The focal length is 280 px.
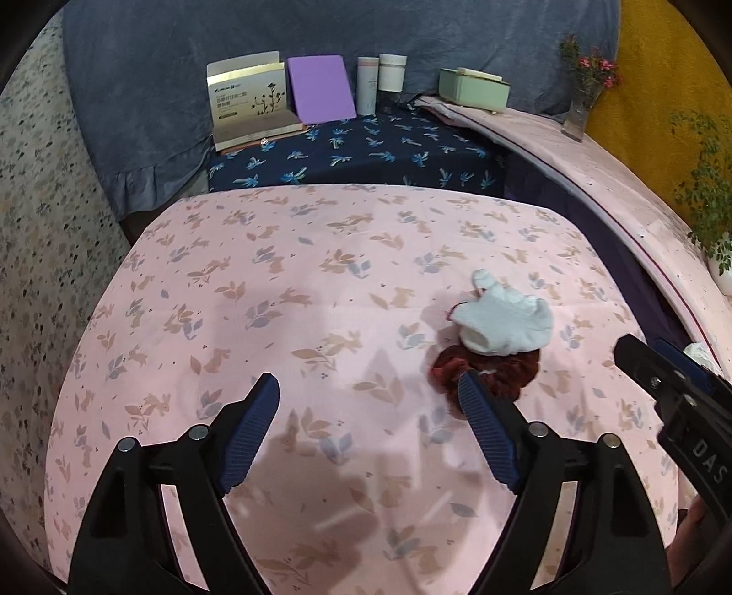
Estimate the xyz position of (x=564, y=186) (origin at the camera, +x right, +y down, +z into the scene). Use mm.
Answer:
(397, -221, 430)

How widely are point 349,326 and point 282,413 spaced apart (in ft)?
0.278

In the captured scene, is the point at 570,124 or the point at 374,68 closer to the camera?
the point at 374,68

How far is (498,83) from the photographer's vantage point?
57.8cm

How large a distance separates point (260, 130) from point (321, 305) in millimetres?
523

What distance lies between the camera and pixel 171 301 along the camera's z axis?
0.768 feet

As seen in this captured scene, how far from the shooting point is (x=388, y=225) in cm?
30.4

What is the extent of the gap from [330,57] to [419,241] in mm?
722

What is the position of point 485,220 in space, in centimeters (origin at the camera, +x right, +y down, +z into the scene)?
(15.0, -9.7, 32.6)

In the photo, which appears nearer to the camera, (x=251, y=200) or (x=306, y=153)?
(x=251, y=200)

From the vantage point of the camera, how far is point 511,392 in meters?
0.169

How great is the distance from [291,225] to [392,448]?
9.72 inches

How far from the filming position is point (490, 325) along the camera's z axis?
177 millimetres

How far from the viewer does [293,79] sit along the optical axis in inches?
22.81

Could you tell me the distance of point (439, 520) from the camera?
0.133 metres

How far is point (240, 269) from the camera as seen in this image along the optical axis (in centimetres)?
25.8

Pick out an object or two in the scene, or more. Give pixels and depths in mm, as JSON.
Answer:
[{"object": "red scrunchie", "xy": [494, 373], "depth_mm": 174}]

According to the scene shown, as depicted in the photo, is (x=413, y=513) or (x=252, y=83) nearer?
(x=413, y=513)
